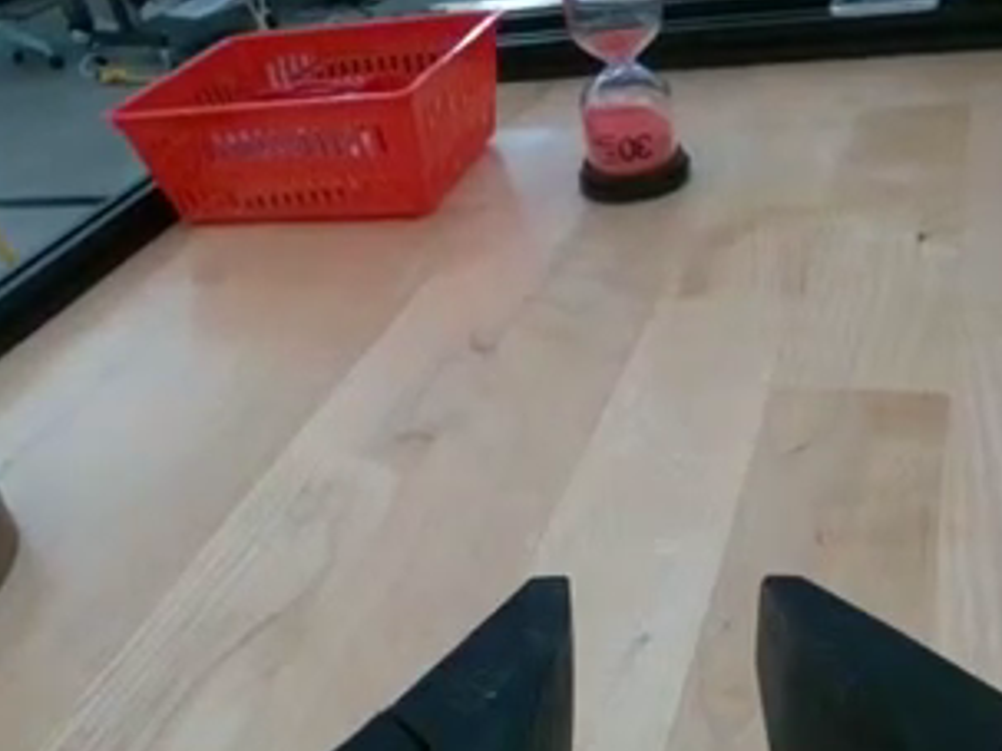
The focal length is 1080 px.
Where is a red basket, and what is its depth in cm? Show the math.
Location: (325, 120)
Edges: (117, 127), (494, 113)
Size in the image = √((494 - 117)² + (127 - 113)²) = 377 px
Actual size ≈ 16.5 cm
Distance from the camera = focal length × actual size / size in the image = 1080 × 16.5 / 377 = 47.3 cm
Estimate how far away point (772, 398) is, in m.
0.301
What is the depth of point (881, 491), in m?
0.262
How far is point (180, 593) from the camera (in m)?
0.279
